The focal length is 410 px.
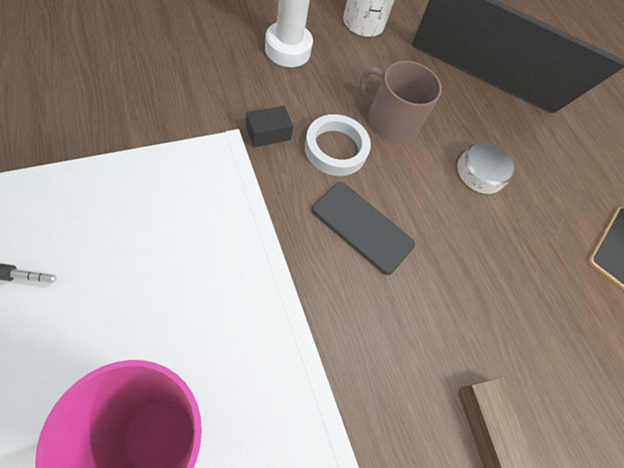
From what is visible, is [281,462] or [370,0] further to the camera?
[370,0]

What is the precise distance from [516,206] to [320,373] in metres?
0.519

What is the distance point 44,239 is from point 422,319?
0.451 m

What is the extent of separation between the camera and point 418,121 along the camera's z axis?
0.648 metres

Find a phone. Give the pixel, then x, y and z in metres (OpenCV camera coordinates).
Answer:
(363, 228), at (0.076, -0.009, 0.600)

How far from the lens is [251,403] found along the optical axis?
28.8 centimetres

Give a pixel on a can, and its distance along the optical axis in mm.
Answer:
(485, 168), 652 mm

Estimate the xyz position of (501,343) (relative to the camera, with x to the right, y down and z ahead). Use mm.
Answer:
(264, 152, 566)

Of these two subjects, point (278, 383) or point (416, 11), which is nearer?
point (278, 383)

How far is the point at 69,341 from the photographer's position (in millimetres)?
287

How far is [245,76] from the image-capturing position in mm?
700

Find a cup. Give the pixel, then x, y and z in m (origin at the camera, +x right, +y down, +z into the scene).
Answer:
(123, 420), at (-0.118, 0.117, 0.256)

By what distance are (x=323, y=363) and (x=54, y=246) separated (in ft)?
1.089

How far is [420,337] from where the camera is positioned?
1.808 ft

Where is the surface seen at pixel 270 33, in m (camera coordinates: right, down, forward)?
(-0.072, -0.346, 0.705)

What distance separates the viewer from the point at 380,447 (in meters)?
0.485

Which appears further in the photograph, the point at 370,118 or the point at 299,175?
the point at 370,118

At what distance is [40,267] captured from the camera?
0.305m

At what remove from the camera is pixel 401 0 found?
0.860 metres

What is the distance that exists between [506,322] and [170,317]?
0.477 metres
